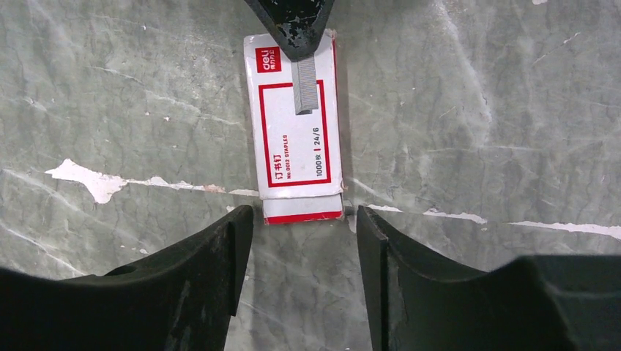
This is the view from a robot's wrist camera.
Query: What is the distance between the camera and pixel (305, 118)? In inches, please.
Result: roughly 5.3 inches
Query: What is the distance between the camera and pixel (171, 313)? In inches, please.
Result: roughly 2.7 inches
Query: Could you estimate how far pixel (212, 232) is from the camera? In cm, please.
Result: roughly 10.7 centimetres
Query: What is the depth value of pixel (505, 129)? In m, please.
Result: roughly 0.146 metres
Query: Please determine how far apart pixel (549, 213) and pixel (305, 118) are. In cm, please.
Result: roughly 12.5 centimetres
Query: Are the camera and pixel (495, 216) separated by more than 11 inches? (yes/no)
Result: no
